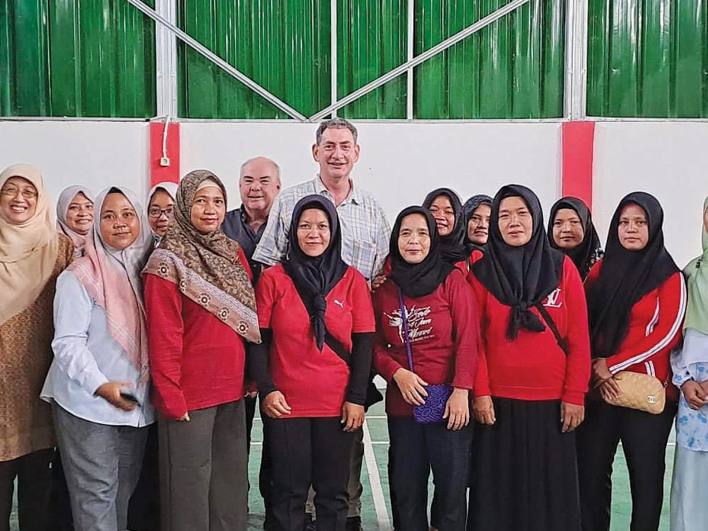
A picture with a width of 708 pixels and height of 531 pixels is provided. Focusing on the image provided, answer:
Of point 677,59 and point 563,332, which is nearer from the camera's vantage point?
point 563,332

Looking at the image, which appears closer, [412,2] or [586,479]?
[586,479]

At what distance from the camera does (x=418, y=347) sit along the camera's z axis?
2980 millimetres

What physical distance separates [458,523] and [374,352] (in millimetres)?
705

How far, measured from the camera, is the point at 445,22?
7.29 m

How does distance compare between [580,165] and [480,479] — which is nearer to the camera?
[480,479]

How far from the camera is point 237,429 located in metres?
2.95

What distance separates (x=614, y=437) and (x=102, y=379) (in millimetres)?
1929

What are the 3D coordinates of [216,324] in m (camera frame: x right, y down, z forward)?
(-0.49, 0.21, 2.79)

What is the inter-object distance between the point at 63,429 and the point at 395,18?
5.48m

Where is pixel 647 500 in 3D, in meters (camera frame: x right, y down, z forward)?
(1.09, 0.87, 2.98)

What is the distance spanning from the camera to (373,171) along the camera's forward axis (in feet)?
23.1

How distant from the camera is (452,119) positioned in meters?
7.29

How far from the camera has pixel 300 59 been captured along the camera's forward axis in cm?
721

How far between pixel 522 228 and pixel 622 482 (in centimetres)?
220

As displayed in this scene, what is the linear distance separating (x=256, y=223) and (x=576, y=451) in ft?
5.88

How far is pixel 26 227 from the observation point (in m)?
2.88

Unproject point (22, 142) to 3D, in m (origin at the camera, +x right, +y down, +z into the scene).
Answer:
(-2.89, -1.07, 6.79)

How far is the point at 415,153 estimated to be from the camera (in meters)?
7.07

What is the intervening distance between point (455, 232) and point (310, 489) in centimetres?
144

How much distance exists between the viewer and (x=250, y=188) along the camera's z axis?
3874 millimetres
